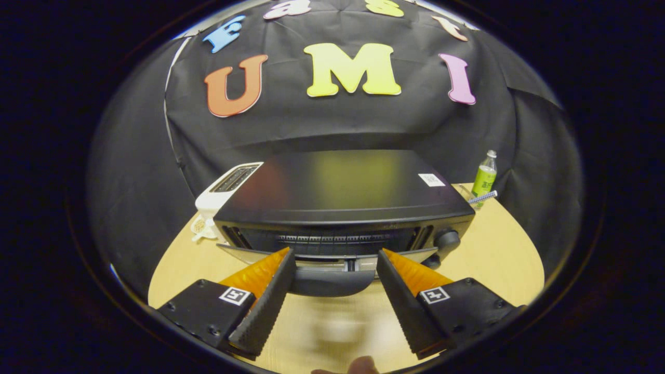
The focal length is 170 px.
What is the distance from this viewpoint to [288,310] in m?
0.22

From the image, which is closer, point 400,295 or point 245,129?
point 400,295

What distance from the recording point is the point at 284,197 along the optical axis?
19.8 cm

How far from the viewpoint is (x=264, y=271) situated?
103 millimetres

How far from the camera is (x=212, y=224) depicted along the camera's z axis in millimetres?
263

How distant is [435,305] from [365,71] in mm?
710

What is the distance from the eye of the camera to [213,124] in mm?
520

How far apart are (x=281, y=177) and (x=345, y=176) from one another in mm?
96

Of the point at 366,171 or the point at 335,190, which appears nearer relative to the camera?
the point at 335,190

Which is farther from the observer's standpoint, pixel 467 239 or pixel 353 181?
pixel 467 239

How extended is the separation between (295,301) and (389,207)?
243mm

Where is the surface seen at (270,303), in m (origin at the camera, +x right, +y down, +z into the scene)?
(-0.039, 0.074, 0.074)

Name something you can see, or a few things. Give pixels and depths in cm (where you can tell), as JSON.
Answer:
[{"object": "knob", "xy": [447, 240], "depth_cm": 16.4}, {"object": "green bottle", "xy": [484, 179]}, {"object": "black toaster oven", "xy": [343, 192], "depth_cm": 20.0}, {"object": "white slot toaster", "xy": [228, 187], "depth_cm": 29.8}, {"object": "round wooden table", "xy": [499, 254]}]

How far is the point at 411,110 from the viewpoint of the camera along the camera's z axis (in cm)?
51.9

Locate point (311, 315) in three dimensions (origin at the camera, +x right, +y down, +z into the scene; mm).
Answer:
(-41, 230, 208)

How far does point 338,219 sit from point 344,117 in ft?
1.68

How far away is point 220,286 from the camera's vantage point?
2.55 inches

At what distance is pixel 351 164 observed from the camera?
0.27 metres
